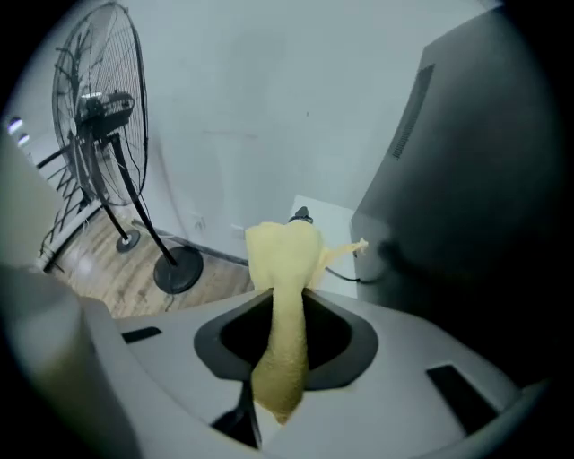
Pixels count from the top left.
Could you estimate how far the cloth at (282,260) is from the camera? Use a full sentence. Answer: From the viewpoint of this photo, the cloth at (282,260) is 119 mm away.
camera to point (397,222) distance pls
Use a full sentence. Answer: Point (397,222) has a depth from the camera of 178 mm.
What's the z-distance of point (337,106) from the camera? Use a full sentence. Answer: Point (337,106) is at a depth of 351 mm.
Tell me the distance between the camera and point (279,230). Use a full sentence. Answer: The depth at point (279,230) is 136 mm.
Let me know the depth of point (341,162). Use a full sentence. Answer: Point (341,162) sits 468 mm from the camera.
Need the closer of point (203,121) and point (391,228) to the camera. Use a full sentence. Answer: Between point (391,228) and point (203,121), the nearer to the camera turns out to be point (391,228).
